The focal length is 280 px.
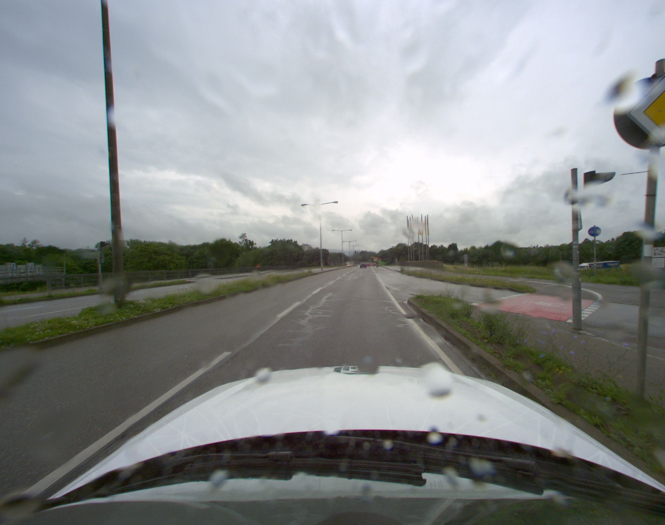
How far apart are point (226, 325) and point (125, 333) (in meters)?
2.00

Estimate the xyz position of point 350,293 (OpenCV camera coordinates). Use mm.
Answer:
(890, 1436, 13131)

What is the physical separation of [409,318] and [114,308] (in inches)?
306

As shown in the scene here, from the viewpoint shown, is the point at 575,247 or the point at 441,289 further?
the point at 441,289

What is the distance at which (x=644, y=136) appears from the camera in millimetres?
2151

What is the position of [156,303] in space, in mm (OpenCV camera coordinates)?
(-5328, 1230, 8915)

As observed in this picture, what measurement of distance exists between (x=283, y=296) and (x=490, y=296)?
9007 millimetres

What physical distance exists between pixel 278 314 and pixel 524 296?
10724 mm

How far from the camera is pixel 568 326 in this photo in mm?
5843

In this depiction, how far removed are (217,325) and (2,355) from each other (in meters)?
3.24

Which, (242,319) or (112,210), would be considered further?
(112,210)

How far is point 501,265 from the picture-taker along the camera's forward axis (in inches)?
1036

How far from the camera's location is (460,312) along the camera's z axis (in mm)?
6996

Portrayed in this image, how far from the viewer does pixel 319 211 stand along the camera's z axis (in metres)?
42.8

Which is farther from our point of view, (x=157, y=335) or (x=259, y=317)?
(x=259, y=317)

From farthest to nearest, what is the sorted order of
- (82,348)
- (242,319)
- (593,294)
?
(593,294) → (242,319) → (82,348)

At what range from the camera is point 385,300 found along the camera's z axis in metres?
10.4

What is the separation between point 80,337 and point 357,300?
7.62 metres

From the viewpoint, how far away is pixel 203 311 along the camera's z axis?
29.6 ft

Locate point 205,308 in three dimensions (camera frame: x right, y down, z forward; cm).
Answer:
(-418, 151, 963)

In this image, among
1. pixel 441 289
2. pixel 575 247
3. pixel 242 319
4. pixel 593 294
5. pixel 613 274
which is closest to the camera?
pixel 575 247

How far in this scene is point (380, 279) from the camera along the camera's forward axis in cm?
2244

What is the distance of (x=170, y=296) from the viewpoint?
9.61 metres
